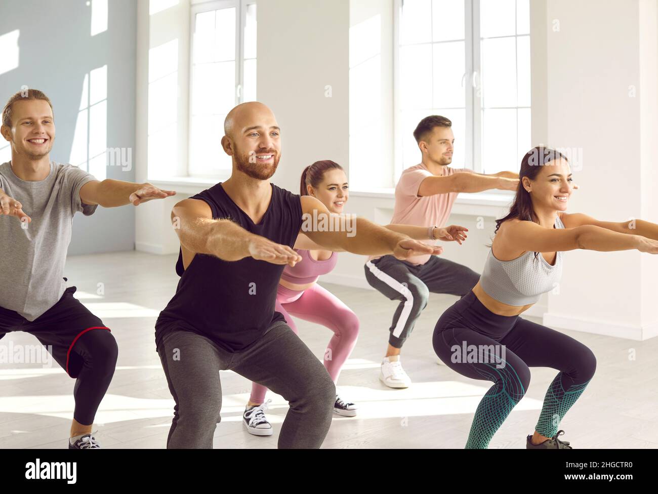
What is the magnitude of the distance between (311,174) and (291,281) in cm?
50

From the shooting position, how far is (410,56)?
6.72 metres

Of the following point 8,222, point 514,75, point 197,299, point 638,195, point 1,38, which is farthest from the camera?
point 1,38

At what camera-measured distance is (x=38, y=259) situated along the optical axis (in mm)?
2740

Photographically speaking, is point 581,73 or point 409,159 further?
point 409,159

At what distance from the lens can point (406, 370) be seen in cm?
407

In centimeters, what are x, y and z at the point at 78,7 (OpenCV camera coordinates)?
(-264, -253, 828)

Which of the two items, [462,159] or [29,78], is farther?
[29,78]

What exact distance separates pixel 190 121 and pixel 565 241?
732 cm

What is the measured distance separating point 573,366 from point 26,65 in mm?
6996

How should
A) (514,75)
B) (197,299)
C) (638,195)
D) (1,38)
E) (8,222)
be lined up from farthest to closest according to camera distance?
(1,38)
(514,75)
(638,195)
(8,222)
(197,299)

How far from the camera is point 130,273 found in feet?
24.1

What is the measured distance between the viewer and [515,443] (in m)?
2.94

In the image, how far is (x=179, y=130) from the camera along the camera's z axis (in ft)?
29.7

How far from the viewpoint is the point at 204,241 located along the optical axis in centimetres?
206

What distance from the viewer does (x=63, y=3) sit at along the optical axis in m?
8.16

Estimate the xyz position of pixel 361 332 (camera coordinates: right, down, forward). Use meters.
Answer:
(0.20, 0.54, 4.93)

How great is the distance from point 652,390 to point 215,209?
2.43 m

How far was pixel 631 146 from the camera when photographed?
459 centimetres

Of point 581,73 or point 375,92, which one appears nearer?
point 581,73

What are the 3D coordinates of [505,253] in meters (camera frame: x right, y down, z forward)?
(0.56, 0.02, 2.51)

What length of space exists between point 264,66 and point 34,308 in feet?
16.8
